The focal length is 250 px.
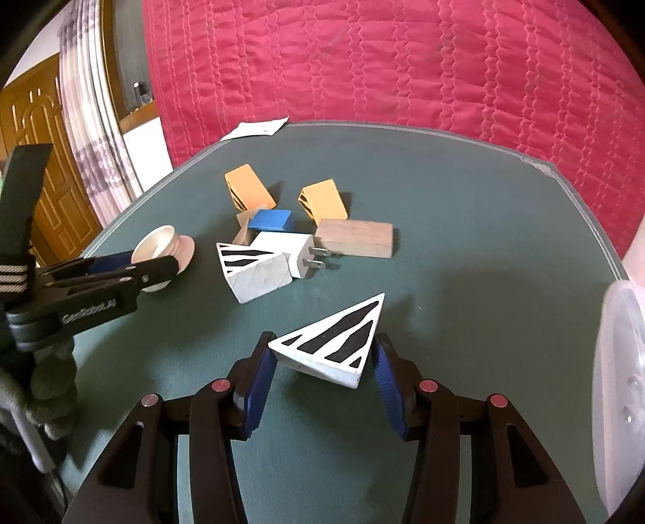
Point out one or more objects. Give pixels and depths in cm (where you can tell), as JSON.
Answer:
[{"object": "striped white wedge", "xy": [254, 270], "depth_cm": 15.6}, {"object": "wooden block", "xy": [355, 238], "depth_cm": 18.6}, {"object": "blue block", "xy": [270, 221], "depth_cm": 18.7}, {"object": "wooden door", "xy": [66, 180]}, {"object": "white plug adapter", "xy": [290, 254], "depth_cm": 16.7}, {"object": "clear plastic container", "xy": [621, 383]}]

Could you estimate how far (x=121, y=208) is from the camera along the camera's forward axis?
1.498 meters

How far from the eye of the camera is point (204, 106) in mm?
572

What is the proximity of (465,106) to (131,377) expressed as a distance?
678mm

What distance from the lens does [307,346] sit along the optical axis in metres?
0.102

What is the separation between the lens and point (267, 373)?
0.094m

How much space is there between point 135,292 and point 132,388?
0.078 m

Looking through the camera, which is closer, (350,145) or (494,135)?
(350,145)

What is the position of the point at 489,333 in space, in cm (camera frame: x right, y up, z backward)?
(10.9, -4.0, -13.3)

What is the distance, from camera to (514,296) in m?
0.148

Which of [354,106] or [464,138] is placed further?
[354,106]

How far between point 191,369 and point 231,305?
0.180 feet

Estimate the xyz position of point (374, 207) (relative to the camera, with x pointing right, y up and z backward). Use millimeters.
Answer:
(51, 64, -236)

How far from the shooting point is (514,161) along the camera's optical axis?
1.063 ft

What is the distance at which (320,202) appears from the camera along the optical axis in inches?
8.60

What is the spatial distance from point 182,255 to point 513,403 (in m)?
0.256

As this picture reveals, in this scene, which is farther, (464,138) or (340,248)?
(464,138)

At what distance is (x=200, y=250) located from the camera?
0.716 ft
